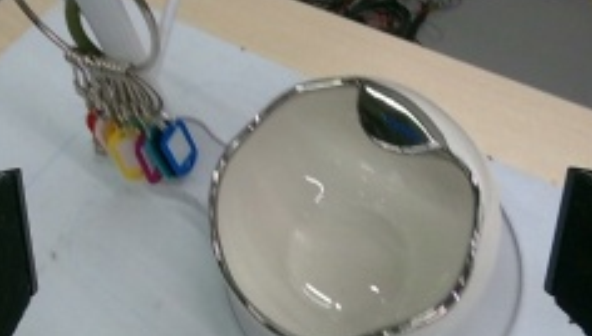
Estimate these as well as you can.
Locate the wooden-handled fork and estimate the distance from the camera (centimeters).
The camera can't see the wooden-handled fork from here.

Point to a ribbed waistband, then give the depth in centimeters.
There isn't a ribbed waistband in this view.

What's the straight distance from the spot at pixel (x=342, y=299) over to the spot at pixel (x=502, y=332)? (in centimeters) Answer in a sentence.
From the spot at pixel (x=342, y=299) to the spot at pixel (x=502, y=332) it is 8.2 centimeters.

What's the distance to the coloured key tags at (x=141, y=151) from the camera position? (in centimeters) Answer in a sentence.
Measured from the camera, the coloured key tags at (x=141, y=151) is 31.8 centimeters away.

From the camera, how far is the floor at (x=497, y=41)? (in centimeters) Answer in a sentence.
The camera is separated from the floor at (x=497, y=41) by 126.9 centimeters.

